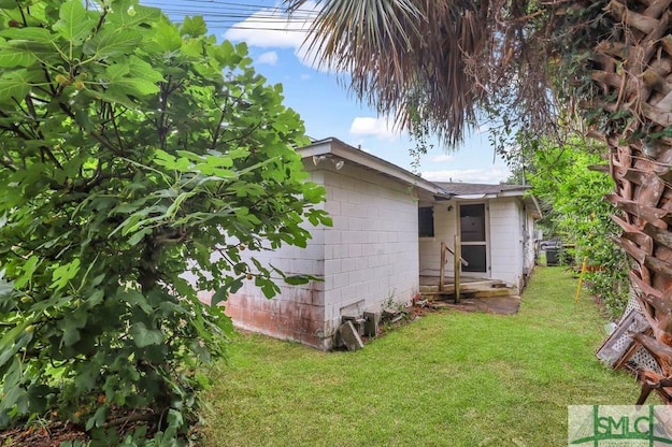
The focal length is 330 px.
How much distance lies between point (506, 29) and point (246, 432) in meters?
3.93

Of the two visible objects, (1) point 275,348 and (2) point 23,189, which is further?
(1) point 275,348

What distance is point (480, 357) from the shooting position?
4.15 metres

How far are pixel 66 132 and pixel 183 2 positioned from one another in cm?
201

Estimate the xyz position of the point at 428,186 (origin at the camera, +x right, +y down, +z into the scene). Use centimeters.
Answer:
(220, -89, 778)

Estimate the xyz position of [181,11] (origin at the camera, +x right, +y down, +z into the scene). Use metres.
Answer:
(-1.26, -1.72, 2.63)

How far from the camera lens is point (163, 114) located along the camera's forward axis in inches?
65.7

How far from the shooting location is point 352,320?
4.92 metres

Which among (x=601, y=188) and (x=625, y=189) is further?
(x=601, y=188)

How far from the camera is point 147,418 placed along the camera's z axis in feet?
7.44

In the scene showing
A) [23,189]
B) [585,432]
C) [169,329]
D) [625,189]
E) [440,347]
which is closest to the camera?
[23,189]

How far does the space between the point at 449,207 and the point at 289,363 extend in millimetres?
7287

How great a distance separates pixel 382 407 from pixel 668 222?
8.15 ft

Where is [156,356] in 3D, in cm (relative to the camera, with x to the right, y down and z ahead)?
(-88, 65, 158)

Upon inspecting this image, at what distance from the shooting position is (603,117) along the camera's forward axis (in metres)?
1.90

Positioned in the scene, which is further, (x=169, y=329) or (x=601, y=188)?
(x=601, y=188)

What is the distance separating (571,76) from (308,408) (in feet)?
10.8

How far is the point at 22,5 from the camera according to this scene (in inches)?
42.8

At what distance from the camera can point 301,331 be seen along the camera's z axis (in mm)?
4768

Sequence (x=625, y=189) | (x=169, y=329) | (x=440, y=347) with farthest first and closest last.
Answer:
(x=440, y=347), (x=169, y=329), (x=625, y=189)

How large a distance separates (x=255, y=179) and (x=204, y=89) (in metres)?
0.55

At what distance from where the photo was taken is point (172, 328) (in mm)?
2139

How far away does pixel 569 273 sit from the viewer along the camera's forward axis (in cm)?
1161
